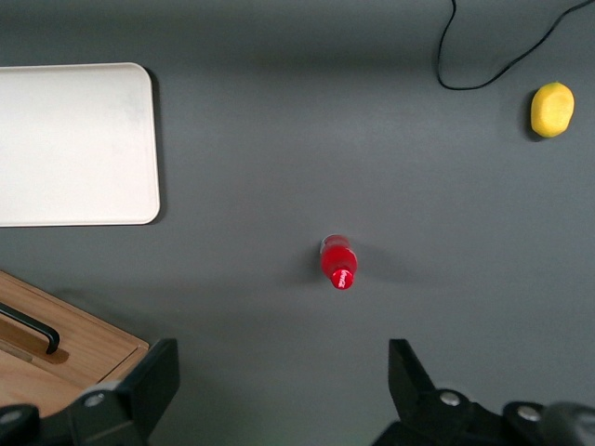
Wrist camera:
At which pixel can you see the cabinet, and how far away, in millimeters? (x=83, y=359), 550 millimetres
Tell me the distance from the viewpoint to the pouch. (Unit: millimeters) pouch not found
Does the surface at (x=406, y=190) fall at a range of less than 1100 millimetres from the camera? yes
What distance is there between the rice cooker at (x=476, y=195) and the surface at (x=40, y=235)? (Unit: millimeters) rice cooker not visible
